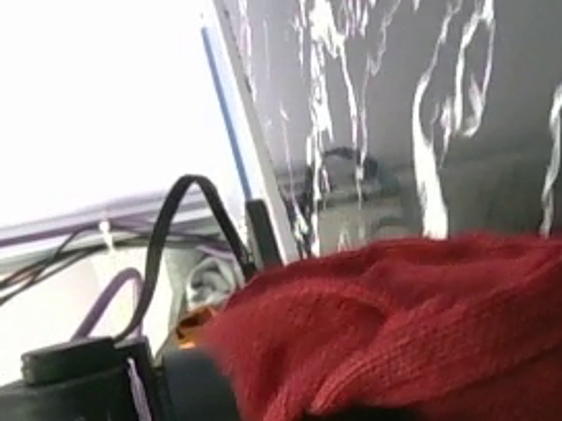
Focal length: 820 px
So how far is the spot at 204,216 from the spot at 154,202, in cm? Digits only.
4.7

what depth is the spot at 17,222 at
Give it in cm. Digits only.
77.8

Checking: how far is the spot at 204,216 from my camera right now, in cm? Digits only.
77.0

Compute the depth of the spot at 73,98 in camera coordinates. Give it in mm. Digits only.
671

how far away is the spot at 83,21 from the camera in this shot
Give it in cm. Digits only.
61.1

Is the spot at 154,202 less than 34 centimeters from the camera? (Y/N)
N

